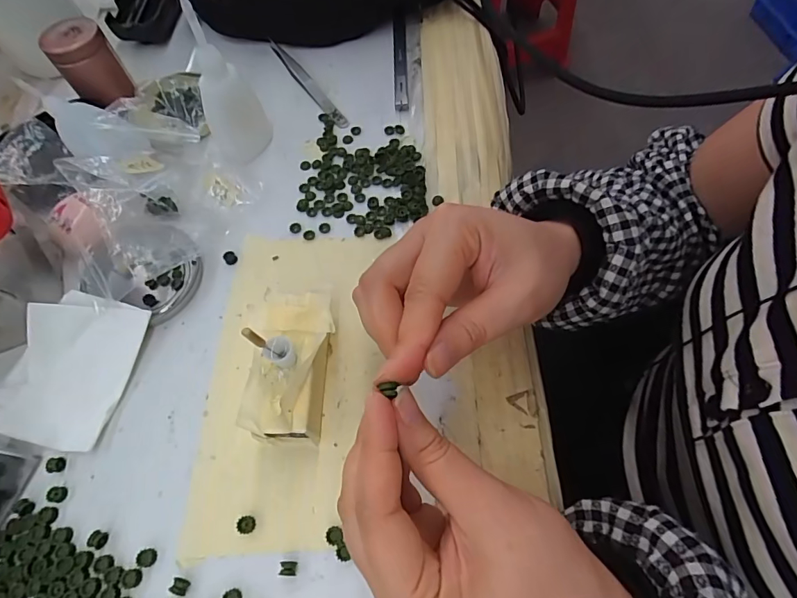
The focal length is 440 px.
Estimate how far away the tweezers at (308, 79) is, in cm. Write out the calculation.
Edge pixels: (271, 41), (344, 127)
Physical size parallel to the image plane ≈ 9.8 cm
Apparent size = √((344 − 271)² + (127 − 41)²) = 113 px
Distance = focal length × physical size / apparent size = 440 × 9.8 / 113 = 38.2 cm
